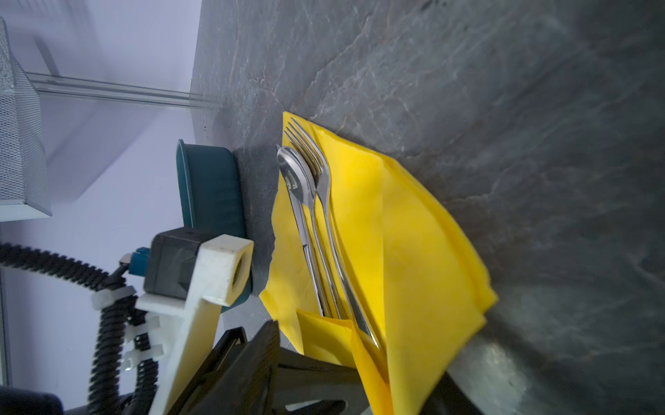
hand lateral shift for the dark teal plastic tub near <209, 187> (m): left 0.16
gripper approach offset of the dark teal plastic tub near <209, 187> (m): 0.21
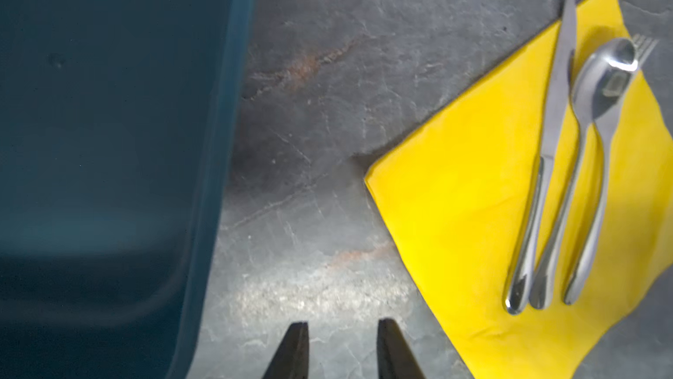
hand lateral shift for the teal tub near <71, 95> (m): left 0.12
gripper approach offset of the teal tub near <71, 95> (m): 0.07
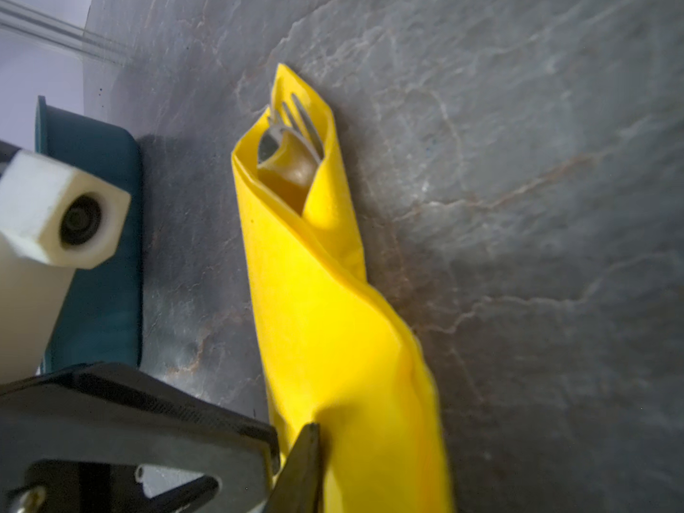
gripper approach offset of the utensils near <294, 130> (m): 0.06
